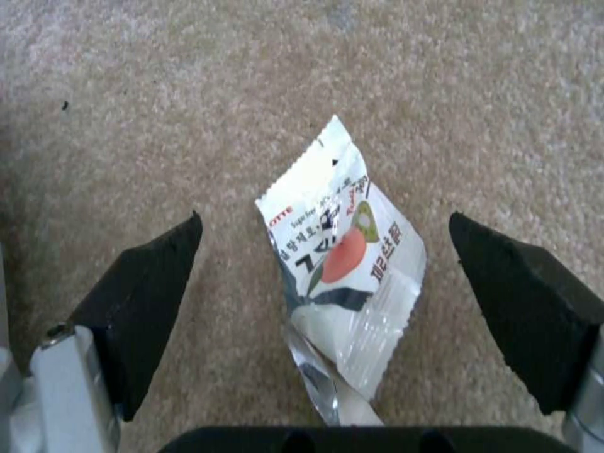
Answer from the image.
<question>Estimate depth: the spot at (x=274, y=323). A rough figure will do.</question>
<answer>About 5 inches from the camera.</answer>
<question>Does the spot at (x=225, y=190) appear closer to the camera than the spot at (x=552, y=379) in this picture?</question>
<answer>no</answer>
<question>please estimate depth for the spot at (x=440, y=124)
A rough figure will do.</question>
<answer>I'd say 6 inches.</answer>
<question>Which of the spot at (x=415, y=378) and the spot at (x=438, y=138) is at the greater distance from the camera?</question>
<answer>The spot at (x=438, y=138) is further.</answer>
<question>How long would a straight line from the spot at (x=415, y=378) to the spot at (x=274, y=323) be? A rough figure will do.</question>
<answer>That's roughly 2 inches.</answer>
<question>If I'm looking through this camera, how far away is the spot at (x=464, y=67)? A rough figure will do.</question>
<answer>Roughly 6 inches.</answer>
